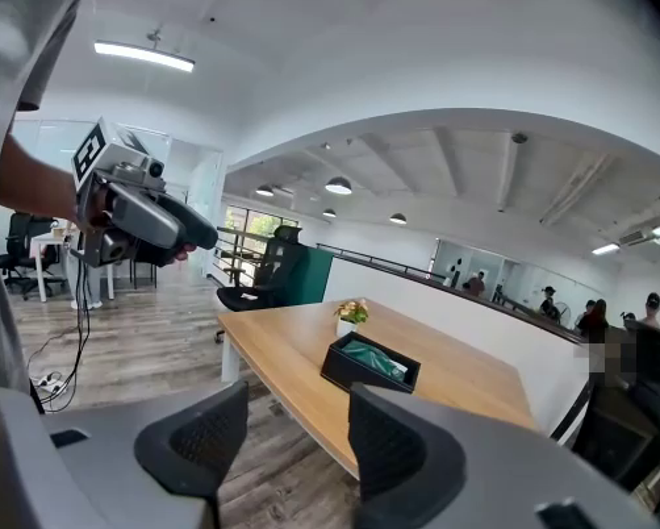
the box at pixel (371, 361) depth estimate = 42.9 centimeters
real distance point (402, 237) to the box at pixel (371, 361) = 637.8 centimeters
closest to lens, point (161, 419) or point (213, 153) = point (161, 419)
